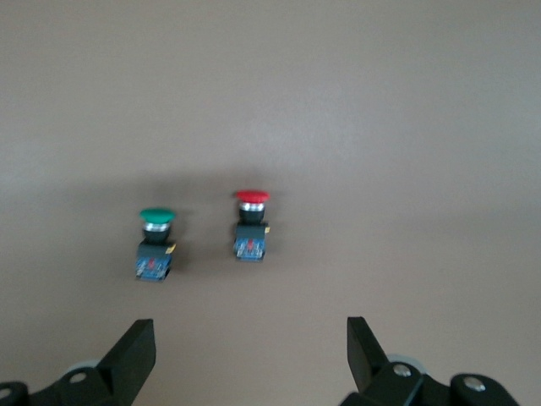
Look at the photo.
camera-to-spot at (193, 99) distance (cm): 37.3
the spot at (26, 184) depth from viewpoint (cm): 37.2
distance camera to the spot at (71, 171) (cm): 37.4
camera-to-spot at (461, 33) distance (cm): 38.4
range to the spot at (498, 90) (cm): 39.7
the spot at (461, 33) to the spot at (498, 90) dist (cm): 8.4
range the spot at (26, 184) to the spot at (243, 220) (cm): 25.3
